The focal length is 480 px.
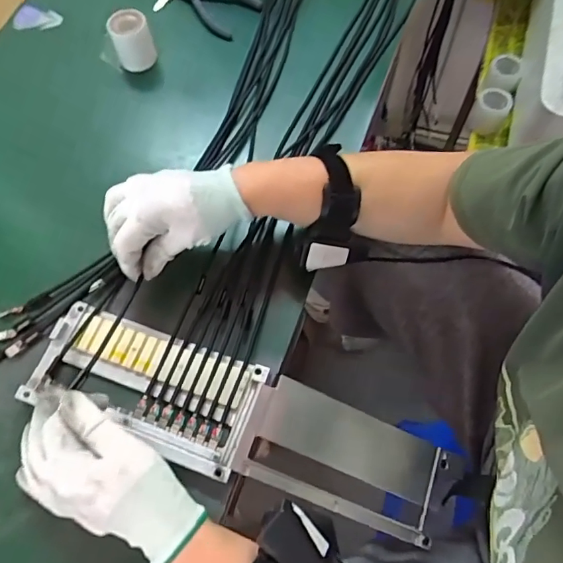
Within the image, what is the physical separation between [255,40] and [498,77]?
1.297 ft

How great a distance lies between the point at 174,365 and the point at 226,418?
6.8 centimetres

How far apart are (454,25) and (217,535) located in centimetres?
115.1

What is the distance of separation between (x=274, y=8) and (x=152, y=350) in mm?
486

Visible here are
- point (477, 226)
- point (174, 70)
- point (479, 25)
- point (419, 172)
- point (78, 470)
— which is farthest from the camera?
point (479, 25)

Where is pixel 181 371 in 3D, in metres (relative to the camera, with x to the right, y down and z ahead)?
(-0.091, 0.081, 0.438)

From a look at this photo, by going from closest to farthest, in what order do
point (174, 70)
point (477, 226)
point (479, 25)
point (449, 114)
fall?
point (477, 226)
point (174, 70)
point (479, 25)
point (449, 114)

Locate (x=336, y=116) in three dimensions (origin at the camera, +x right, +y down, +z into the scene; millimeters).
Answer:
(63, -191, 561)

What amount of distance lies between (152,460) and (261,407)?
0.104 m

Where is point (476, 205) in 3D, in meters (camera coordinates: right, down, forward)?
(0.158, -0.061, 0.391)

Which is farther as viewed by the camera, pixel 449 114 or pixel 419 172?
pixel 449 114

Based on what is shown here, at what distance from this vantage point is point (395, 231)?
0.464 m

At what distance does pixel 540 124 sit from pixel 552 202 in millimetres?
372

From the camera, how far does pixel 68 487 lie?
1.095 ft

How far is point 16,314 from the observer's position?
0.471 metres

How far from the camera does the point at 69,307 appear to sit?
473mm

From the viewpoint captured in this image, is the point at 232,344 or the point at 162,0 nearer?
the point at 232,344

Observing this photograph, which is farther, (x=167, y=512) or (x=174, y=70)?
(x=174, y=70)

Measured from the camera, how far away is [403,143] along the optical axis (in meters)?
1.358

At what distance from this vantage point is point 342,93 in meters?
0.593

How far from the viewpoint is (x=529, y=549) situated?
11.24 inches

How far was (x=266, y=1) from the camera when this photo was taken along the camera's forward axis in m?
0.641

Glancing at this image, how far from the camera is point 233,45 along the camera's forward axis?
61.4cm
